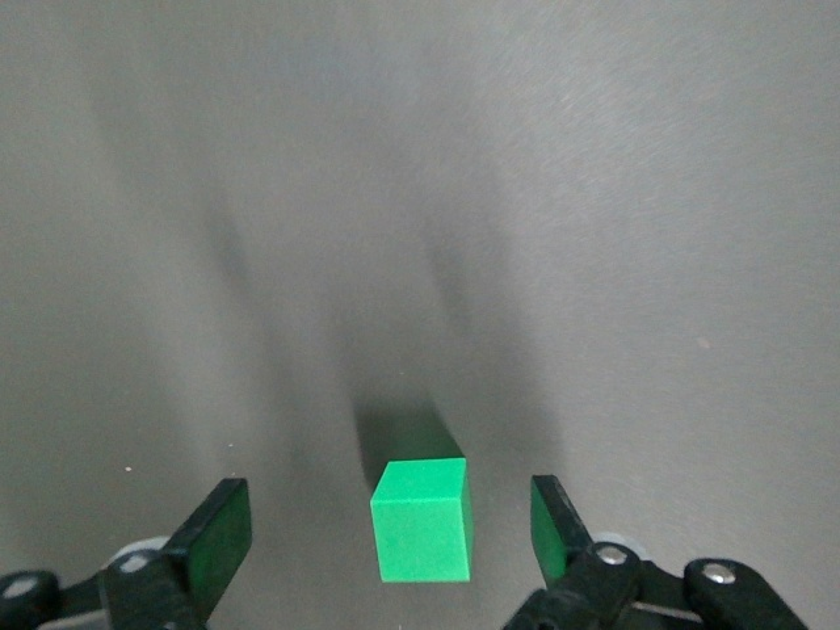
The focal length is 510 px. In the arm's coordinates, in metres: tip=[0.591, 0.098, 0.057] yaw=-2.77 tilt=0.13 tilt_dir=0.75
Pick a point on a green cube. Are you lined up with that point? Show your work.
Green cube: pixel (421, 520)
Going straight down, the gripper lands at: (418, 440)
Gap right in the picture ≈ 0.005 m
Gap up in the picture ≈ -0.019 m
Picture right, in the arm's axes = (cos(yaw), sin(yaw)) = (cos(-2.77), sin(-2.77)) = (-0.932, -0.363)
Picture up, in the arm's axes = (-sin(yaw), cos(yaw)) = (0.363, -0.932)
Move = gap right × picture right + gap up × picture up = 0.005 × (-0.932, -0.363) + (-0.019) × (0.363, -0.932) = (-0.012, 0.016) m
New position = tip + move = (0.591, 0.098) + (-0.012, 0.016) = (0.579, 0.114) m
Length of the move = √((-0.012)² + 0.016²) = 0.02000 m
Lined up (within 0.02 m)? 0.02000 ≥ 0.02, so no
